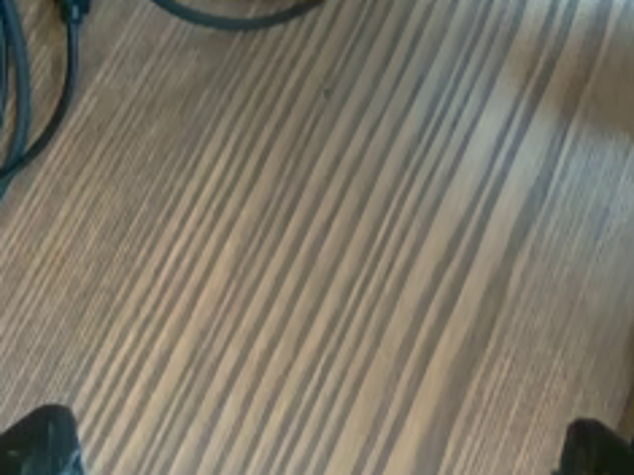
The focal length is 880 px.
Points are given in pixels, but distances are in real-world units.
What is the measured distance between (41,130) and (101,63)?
0.103ft

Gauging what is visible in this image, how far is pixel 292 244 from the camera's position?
1.087 feet

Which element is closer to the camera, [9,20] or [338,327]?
[9,20]

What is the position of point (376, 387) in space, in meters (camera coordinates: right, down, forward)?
(0.023, 0.057, 0.344)

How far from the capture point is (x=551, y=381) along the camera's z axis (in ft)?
1.225

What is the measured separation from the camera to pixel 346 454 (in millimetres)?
340

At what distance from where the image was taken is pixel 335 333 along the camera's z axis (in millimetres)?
338

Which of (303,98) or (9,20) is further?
(303,98)

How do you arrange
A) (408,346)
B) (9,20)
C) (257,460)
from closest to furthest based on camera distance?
(9,20), (257,460), (408,346)

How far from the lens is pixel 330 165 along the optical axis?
336mm

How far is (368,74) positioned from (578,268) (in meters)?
0.126

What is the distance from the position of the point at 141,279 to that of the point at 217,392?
1.94 inches

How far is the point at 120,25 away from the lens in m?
0.307

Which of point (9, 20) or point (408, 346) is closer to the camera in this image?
point (9, 20)

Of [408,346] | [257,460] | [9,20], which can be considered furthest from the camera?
[408,346]

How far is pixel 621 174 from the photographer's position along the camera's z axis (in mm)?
387

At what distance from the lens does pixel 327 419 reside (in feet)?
1.105

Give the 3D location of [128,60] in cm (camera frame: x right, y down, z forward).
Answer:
(-6.7, -6.3, 30.9)

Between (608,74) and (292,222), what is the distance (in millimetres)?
163

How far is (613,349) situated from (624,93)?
0.372ft

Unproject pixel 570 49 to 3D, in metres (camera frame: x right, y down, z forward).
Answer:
(0.112, -0.082, 0.377)

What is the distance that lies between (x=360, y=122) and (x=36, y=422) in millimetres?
262

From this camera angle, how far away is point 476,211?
360 mm
